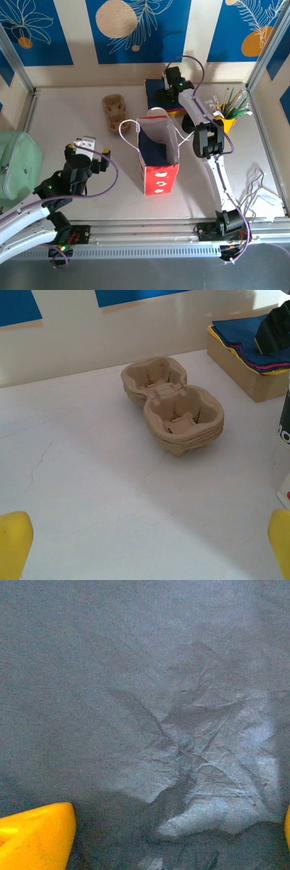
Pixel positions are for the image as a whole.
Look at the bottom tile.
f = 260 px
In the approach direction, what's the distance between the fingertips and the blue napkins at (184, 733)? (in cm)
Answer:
1.4cm
